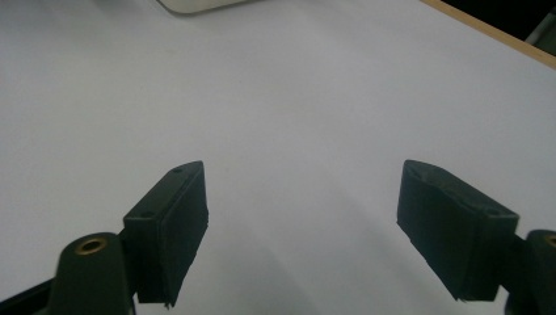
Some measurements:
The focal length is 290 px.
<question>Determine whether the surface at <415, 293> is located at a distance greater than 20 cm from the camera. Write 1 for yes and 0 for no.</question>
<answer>0</answer>
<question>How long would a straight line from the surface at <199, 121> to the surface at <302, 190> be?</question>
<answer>~8.6 cm.</answer>
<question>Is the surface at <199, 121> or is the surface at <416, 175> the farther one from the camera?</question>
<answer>The surface at <199, 121>.</answer>
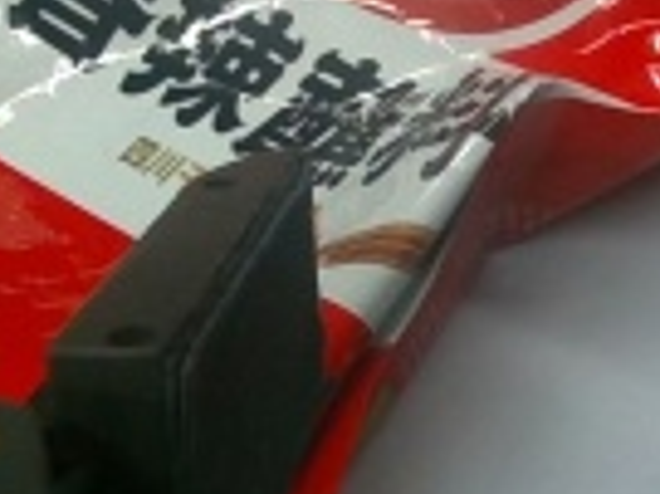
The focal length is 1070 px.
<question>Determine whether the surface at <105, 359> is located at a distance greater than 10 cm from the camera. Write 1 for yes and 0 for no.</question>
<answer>0</answer>
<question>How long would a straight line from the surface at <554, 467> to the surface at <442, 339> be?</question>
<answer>~2.7 cm.</answer>
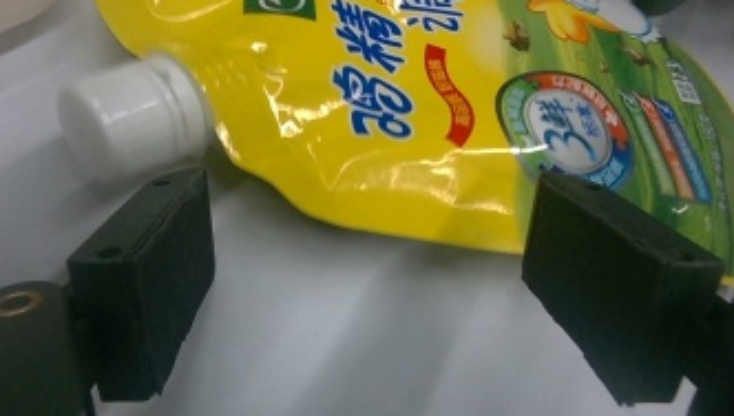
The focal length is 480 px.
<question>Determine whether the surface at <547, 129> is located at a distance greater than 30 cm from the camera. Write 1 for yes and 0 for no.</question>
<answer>0</answer>
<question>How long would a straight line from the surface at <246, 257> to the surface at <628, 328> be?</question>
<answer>~7.2 cm.</answer>
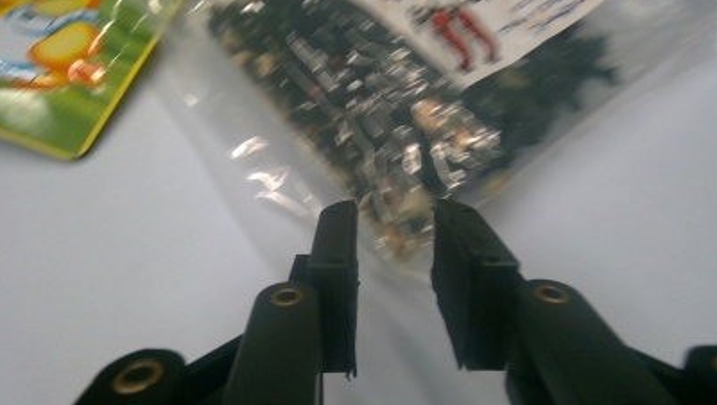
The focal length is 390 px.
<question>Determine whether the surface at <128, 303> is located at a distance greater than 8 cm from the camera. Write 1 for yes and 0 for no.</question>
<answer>1</answer>
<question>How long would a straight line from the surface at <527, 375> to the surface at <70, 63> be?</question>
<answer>~20.9 cm.</answer>
